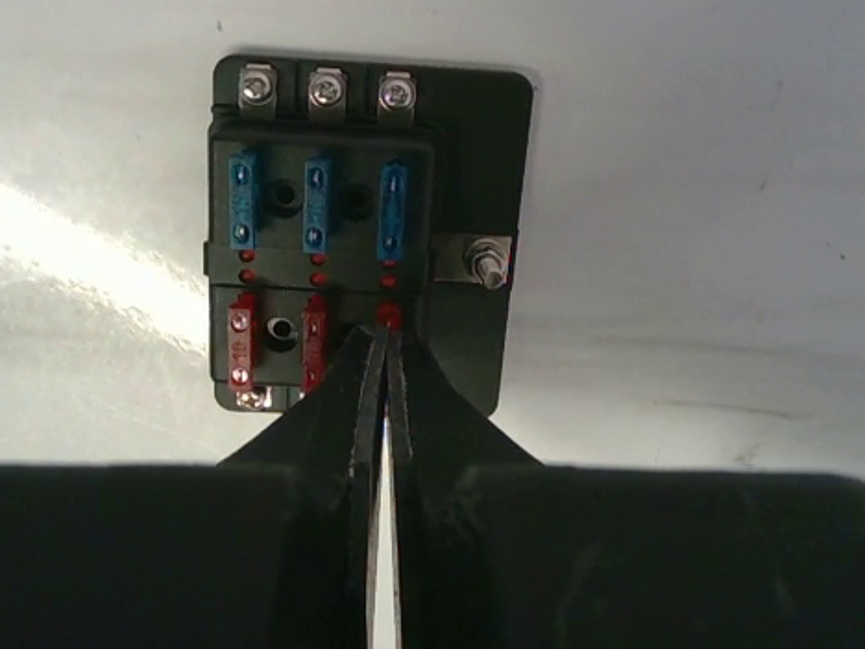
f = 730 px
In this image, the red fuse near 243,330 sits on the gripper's left.
